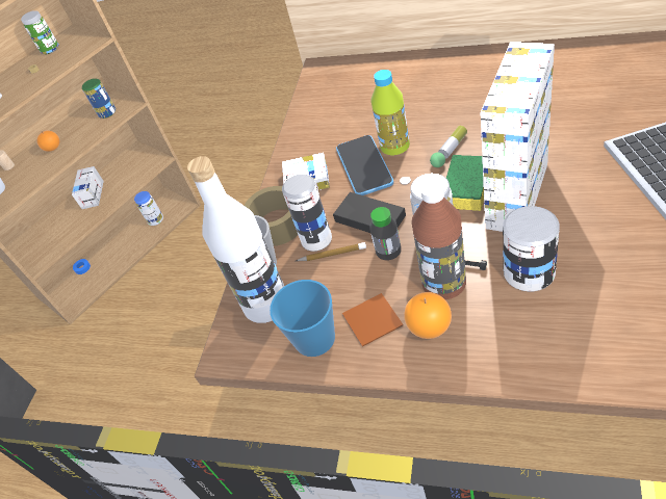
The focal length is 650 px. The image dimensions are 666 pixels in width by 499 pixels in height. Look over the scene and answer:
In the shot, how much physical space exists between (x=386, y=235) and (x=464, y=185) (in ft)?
0.566

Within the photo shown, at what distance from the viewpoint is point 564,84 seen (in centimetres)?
122.6

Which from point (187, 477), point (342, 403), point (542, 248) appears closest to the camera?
point (187, 477)

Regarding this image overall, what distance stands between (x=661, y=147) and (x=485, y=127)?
1.204 feet

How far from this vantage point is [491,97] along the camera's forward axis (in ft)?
2.883

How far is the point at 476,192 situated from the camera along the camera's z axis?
1.048m

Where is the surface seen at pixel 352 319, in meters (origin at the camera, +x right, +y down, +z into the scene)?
(0.029, 0.106, 0.974)

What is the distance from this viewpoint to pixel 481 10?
1.306 meters

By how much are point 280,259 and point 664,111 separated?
0.711 meters

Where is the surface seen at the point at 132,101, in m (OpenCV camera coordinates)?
(-0.696, -0.515, 2.241)

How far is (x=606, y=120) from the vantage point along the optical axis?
44.98 inches

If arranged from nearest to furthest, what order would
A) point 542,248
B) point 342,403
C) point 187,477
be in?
1. point 187,477
2. point 542,248
3. point 342,403

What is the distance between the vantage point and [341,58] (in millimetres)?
1438

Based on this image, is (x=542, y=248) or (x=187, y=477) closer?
(x=187, y=477)

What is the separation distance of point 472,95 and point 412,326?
1.867 feet

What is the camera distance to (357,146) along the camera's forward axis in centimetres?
122.2

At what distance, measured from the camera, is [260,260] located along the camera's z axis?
91.8 cm

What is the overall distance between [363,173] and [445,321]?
378 mm

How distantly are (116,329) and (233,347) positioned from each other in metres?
1.426

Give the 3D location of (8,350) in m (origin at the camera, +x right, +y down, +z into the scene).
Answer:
(-1.162, 0.364, 2.308)

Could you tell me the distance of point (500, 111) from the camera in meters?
0.856

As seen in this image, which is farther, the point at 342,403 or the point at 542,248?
the point at 342,403
